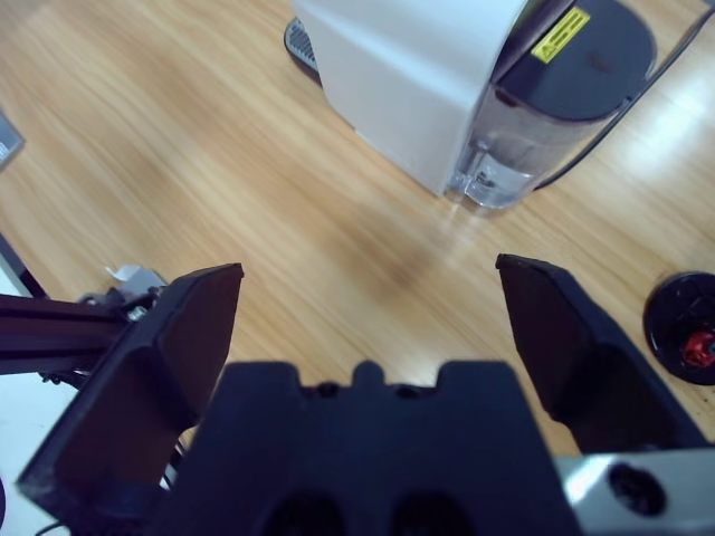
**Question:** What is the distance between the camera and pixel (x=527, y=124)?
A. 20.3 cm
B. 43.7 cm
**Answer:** A

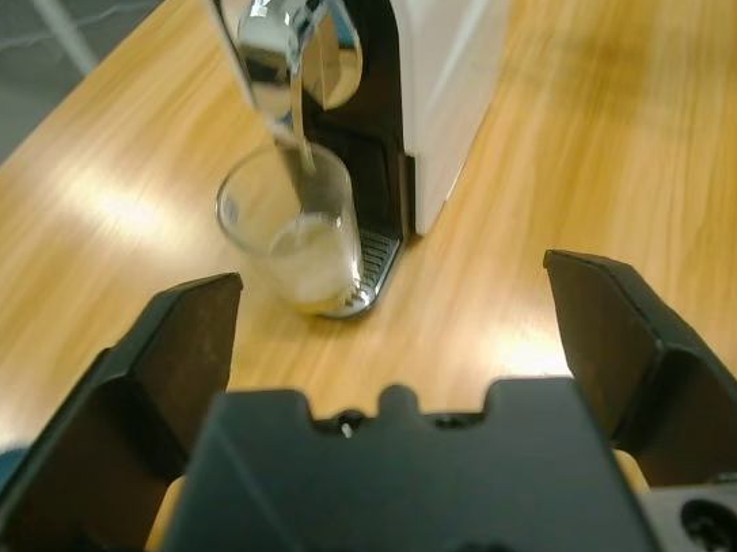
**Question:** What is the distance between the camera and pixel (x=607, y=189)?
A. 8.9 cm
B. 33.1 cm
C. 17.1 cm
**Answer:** B

